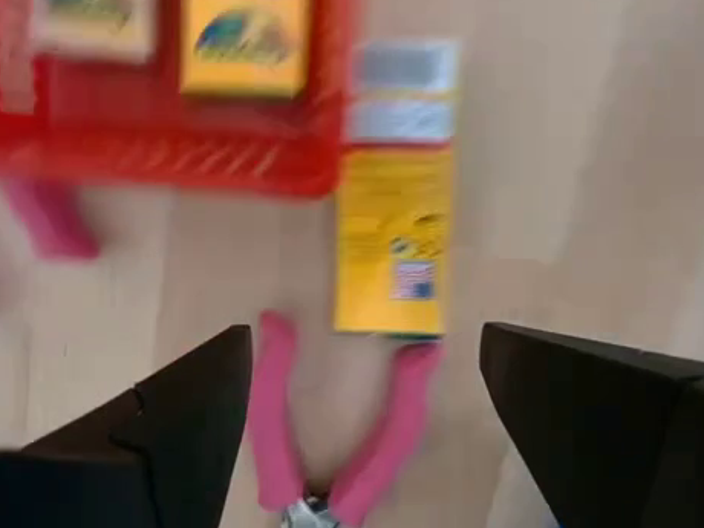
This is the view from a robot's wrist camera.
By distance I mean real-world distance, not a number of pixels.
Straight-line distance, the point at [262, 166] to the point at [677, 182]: 5.6 inches.
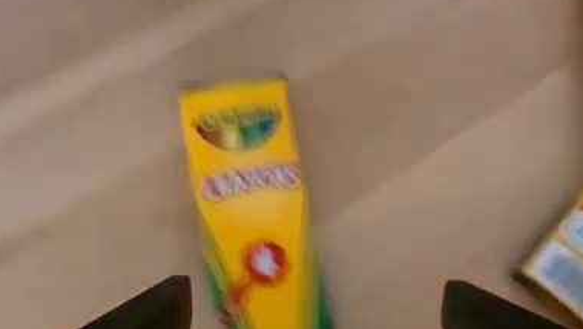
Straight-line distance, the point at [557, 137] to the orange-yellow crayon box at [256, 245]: 5.2 inches.
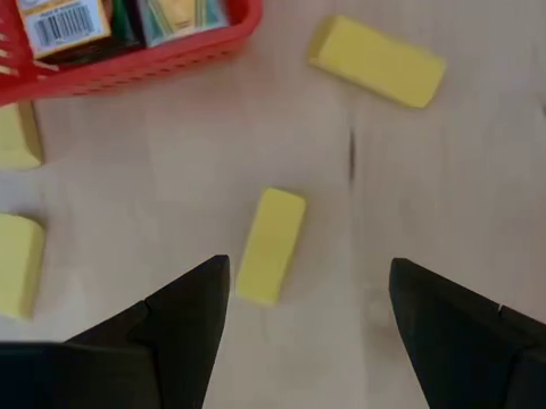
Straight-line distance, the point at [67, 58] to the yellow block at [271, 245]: 5.0 inches.
